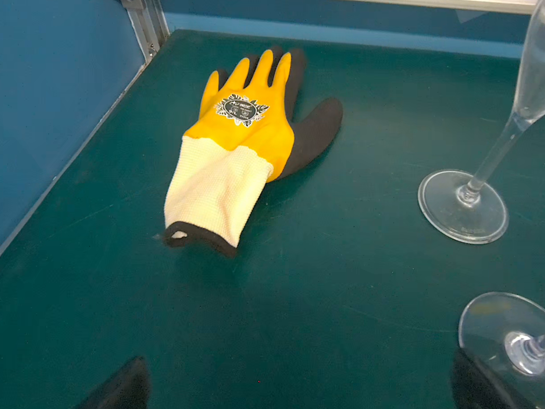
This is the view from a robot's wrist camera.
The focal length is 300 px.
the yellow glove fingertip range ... 16.8 centimeters
